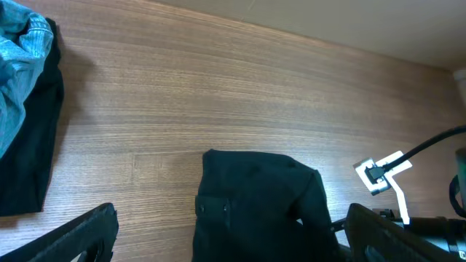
the cloth at 26,36 along-axis offset from the jaw tips:
0.203 m
vertical error from the gripper axis to the cloth at 26,36, wrist view:
0.054 m up
claw tip to the dark fabric at 261,190 distance:
0.294 m
